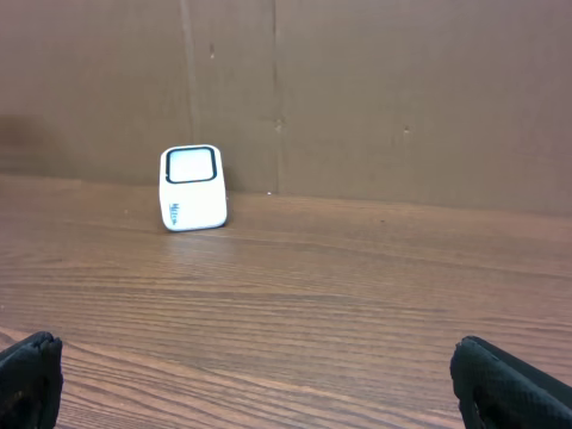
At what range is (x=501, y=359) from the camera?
8.0 centimetres

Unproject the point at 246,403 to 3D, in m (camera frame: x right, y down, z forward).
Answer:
(-0.031, 0.143, 0.291)

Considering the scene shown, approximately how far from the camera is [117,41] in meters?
0.61

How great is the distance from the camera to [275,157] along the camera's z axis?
63.3cm

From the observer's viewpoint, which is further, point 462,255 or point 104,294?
point 462,255

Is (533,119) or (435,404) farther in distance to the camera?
(533,119)

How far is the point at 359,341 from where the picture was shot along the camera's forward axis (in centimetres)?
34.9

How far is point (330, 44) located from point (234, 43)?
143 mm

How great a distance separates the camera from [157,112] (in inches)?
25.39

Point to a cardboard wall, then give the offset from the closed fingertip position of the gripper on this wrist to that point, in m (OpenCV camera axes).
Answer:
[428,95], offset (0.202, -0.200, 0.450)

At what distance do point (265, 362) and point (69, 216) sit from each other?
43.0cm

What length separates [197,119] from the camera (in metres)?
0.63

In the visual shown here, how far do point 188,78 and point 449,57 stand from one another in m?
0.38

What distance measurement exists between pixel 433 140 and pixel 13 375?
0.58 meters

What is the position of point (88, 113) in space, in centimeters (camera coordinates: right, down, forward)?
(-35.6, -18.2, 67.7)

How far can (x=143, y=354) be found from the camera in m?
0.34

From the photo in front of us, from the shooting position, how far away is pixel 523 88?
51.6cm

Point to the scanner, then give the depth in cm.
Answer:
(193,187), 52.5 cm

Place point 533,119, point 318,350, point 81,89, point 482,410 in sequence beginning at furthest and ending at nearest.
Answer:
point 81,89
point 533,119
point 318,350
point 482,410
